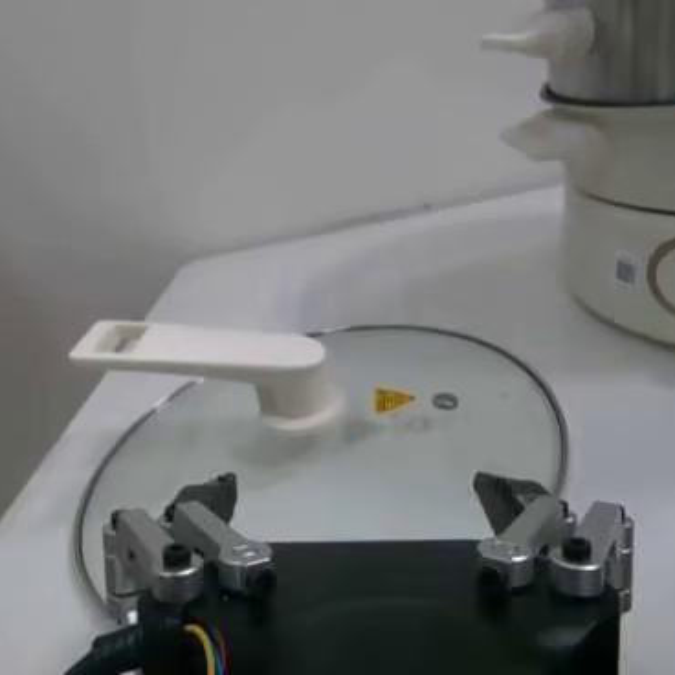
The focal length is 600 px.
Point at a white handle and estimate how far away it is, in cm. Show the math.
Position in the image: (274, 362)
Endpoints: (102, 321), (342, 399)
Apparent span = sqrt((342 - 102)**2 + (399 - 321)**2) = 252 px
Real span ~ 15.3 cm
Distance from the camera = focal length * real span / apparent span = 600 * 15.3 / 252 = 36.4 cm
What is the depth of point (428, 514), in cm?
30.0
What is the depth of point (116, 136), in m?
0.727
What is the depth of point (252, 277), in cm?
67.2
